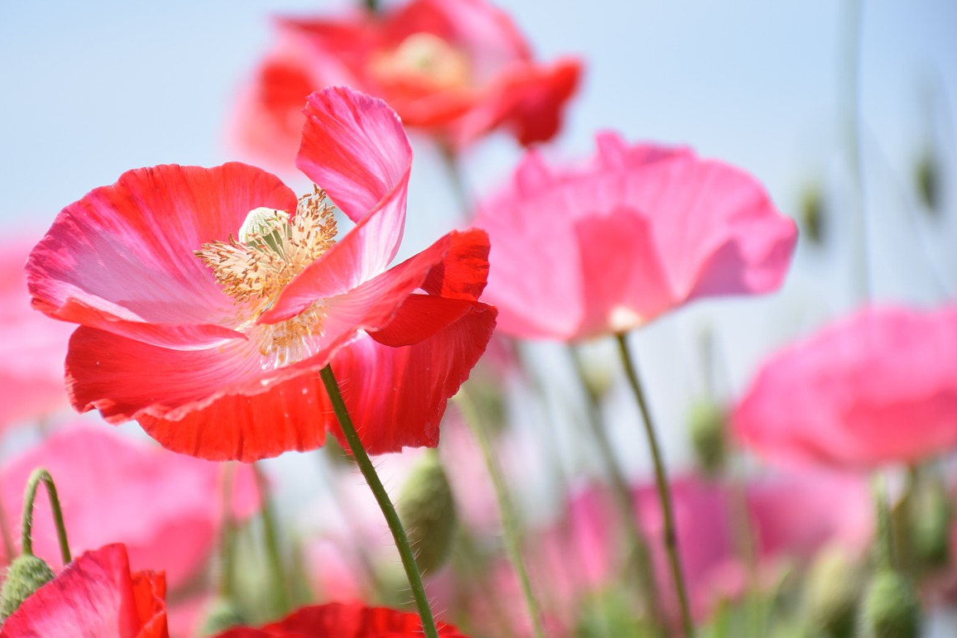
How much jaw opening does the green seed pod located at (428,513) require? Around 1.1 cm
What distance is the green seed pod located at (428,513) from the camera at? Around 32.4 cm
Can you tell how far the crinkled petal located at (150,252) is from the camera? Around 25.9 cm
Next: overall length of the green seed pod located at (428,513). Around 2.4 cm
